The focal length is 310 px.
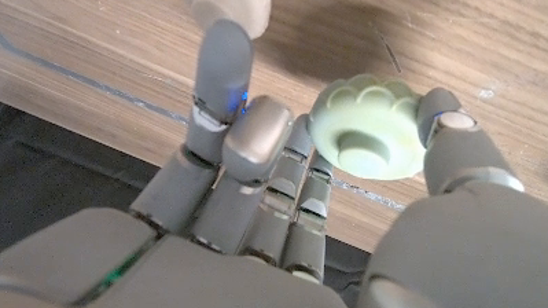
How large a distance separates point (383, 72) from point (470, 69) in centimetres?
4.5

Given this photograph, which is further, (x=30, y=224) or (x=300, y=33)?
(x=30, y=224)

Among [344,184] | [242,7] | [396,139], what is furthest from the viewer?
[344,184]

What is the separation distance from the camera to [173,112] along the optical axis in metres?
0.35

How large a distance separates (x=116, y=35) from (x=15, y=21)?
12.0 cm

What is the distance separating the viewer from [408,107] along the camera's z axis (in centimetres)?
12.0

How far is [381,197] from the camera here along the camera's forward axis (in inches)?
13.34

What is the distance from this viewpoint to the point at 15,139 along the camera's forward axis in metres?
0.58

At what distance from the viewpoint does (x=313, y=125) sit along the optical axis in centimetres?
14.1

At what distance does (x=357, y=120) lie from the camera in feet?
0.42

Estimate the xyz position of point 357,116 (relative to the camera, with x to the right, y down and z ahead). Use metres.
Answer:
(0.035, -0.014, 0.127)

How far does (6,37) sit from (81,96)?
0.09m

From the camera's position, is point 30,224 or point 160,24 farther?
point 30,224

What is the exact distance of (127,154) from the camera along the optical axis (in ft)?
1.89

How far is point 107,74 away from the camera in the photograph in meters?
0.33

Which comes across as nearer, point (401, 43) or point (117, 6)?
point (401, 43)

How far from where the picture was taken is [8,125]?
0.58 m

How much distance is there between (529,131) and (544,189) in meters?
0.07

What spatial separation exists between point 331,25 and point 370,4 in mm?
24

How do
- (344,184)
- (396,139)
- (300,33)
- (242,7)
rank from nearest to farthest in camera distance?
(396,139), (242,7), (300,33), (344,184)

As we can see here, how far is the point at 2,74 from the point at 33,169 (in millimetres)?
178

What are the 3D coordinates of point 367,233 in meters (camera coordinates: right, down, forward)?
(0.146, 0.115, 0.467)

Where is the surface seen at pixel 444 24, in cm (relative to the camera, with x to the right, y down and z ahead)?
(8.1, -5.7, 15.0)
